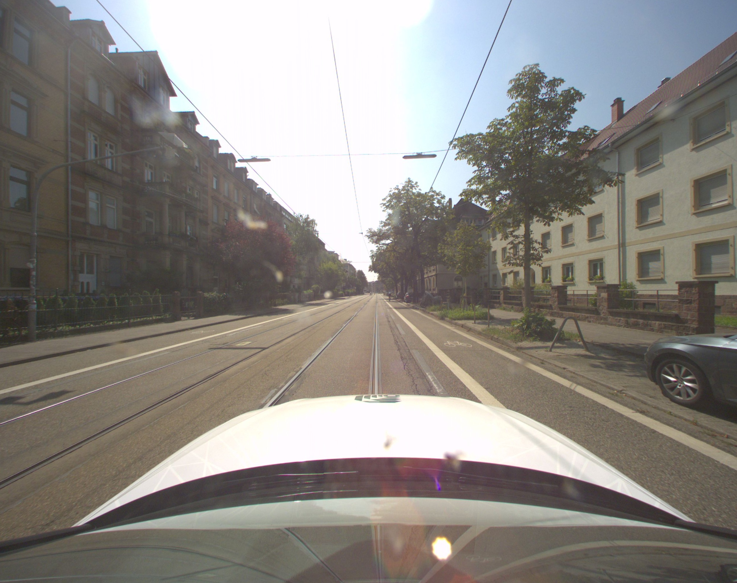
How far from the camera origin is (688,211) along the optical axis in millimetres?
13182

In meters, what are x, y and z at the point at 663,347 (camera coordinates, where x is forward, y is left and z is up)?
(3.93, -4.12, -0.81)

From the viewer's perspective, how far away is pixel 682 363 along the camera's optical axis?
12.2 feet

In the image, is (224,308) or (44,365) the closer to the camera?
(44,365)

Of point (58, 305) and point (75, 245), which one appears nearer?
point (58, 305)

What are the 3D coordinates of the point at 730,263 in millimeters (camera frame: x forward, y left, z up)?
(11618, -15034, 1081)

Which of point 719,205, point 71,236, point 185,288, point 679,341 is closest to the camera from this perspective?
point 679,341

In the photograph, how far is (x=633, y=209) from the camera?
1597 cm

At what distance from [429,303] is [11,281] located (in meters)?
24.6

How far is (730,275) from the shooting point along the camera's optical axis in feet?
38.1

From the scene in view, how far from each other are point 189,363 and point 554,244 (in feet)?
86.2

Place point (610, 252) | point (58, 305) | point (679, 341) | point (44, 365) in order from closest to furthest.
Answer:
1. point (679, 341)
2. point (44, 365)
3. point (58, 305)
4. point (610, 252)

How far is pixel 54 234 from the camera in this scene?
1454cm

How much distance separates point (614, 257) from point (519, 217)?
12.1 m

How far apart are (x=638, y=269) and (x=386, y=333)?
15875 millimetres

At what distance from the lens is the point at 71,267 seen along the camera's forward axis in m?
15.4

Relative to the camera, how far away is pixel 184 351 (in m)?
7.50

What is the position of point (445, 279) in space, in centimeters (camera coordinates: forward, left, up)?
(4020, -1054, 149)

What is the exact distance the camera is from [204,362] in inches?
249

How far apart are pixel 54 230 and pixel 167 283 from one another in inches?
215

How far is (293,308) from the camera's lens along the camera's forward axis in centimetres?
2874

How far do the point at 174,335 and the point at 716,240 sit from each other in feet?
75.8

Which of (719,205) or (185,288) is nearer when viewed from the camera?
(719,205)
